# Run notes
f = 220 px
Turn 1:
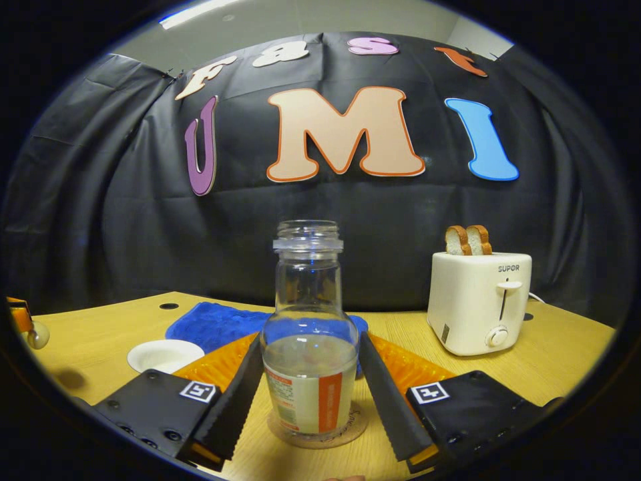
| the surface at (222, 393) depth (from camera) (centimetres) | 6 |
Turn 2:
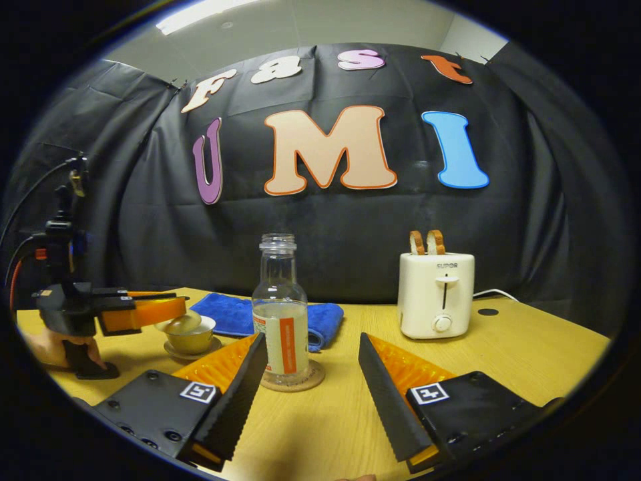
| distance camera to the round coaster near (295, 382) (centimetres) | 23 |
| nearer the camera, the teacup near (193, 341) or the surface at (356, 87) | teacup near (193, 341) |
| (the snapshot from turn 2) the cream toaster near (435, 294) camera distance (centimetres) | 32 |
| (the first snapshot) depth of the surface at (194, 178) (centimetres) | 58 |
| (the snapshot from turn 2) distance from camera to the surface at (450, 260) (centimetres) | 31 |
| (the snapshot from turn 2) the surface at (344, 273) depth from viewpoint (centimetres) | 63 |
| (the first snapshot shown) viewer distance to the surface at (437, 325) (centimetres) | 34 |
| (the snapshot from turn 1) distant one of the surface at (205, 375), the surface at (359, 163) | surface at (359, 163) |
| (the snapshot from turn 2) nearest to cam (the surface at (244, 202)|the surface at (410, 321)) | surface at (410, 321) |
